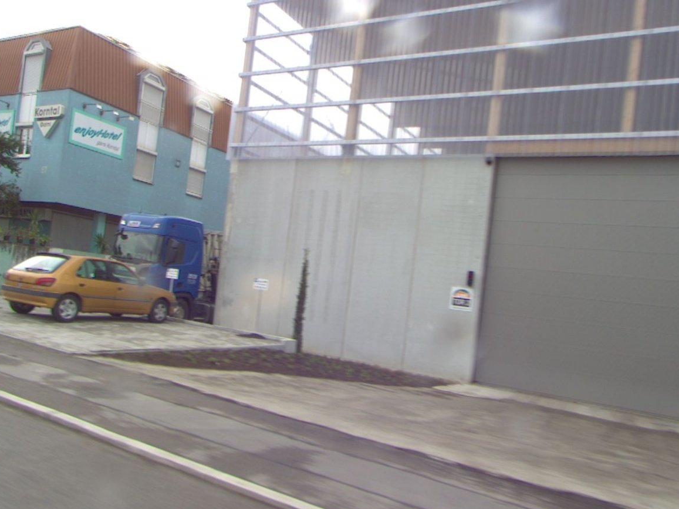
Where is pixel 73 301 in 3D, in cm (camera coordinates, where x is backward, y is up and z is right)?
(-1176, -95, -550)

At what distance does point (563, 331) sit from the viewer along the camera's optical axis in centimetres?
1489

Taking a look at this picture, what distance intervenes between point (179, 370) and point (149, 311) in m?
4.69

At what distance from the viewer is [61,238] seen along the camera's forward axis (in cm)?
2858

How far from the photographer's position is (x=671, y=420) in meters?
13.6

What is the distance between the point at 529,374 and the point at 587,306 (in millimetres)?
2233

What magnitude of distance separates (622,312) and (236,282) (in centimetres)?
1171

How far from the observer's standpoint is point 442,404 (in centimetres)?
1142

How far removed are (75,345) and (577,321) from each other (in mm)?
11686

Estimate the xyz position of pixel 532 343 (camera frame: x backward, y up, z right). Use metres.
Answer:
(-15.21, -2.25, 5.04)

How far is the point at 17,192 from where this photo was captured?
2629 cm

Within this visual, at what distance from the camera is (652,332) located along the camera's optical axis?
45.8ft

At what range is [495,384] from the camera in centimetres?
1552

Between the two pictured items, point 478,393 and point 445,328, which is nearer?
point 478,393

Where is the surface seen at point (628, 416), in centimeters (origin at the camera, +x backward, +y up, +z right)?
(-1369, -368, 679)

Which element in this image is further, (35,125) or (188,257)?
(35,125)

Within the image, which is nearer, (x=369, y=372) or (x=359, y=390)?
(x=359, y=390)

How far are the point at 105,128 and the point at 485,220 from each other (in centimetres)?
1903

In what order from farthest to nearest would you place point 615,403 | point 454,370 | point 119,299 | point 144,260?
point 144,260 > point 454,370 > point 615,403 > point 119,299

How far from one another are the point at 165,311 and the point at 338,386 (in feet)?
17.2

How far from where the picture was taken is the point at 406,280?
54.9 ft

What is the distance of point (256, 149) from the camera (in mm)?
19616

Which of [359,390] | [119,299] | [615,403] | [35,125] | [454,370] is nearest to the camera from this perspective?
[359,390]
